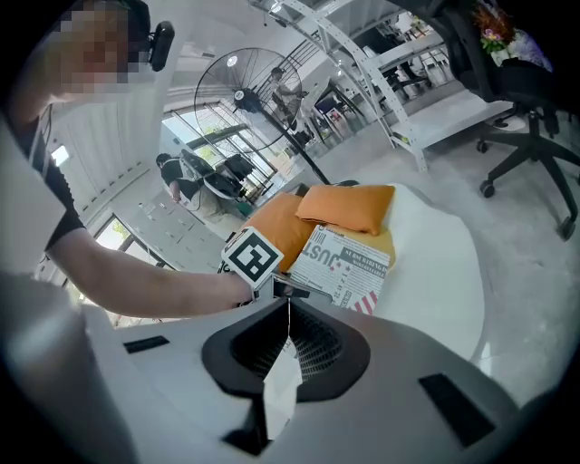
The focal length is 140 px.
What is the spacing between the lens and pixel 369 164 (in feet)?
3.763

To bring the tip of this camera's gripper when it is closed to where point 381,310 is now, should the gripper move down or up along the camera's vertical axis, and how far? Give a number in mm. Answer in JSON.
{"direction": "down", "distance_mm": 116}

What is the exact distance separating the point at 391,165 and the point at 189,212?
3022 millimetres

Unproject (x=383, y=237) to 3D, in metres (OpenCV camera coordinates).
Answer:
(0.264, 0.021, 0.329)

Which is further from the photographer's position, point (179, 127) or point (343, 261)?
point (179, 127)

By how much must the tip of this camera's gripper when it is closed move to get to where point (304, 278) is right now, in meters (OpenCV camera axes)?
(0.037, 0.035, 0.132)

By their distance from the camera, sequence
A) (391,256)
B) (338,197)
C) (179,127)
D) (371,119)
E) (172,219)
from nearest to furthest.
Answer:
(391,256)
(338,197)
(371,119)
(172,219)
(179,127)

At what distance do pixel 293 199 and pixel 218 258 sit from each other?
221.7 cm

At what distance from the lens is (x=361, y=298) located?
0.222 meters

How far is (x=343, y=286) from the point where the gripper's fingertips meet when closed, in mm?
176

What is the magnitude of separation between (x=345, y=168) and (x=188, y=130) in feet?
16.533

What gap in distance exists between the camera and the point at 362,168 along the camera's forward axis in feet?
3.927

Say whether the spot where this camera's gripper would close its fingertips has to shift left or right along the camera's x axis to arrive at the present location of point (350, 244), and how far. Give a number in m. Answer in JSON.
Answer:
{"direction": "right", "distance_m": 0.129}

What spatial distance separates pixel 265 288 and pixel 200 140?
17.317ft

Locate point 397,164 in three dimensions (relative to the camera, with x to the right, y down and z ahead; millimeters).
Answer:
(848, -507, 827)

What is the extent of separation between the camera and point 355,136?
107.2 cm

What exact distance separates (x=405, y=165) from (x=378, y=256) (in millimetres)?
991

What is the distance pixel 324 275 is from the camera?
239 millimetres

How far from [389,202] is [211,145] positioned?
520.2 centimetres

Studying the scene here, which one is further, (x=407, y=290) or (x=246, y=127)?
(x=246, y=127)

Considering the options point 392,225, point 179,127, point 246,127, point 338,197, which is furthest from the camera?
point 246,127

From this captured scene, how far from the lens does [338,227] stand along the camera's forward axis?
0.461 metres

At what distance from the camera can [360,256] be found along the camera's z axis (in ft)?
0.802

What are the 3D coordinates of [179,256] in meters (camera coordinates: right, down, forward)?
(-1.800, 0.449, 1.921)

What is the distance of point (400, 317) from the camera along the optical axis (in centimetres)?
19.5

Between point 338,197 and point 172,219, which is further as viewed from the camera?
point 172,219

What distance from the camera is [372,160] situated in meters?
1.139
